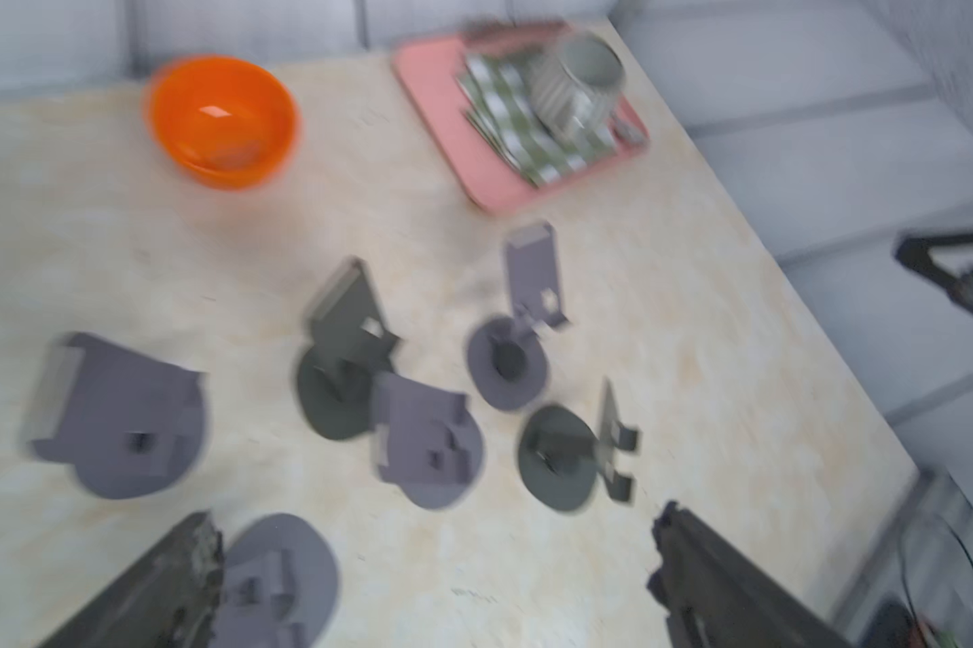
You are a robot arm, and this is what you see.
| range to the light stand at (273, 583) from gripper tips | 27.3 centimetres |
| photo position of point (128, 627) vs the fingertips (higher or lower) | lower |
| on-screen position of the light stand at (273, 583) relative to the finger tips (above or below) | below |
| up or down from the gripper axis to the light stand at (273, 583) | down |
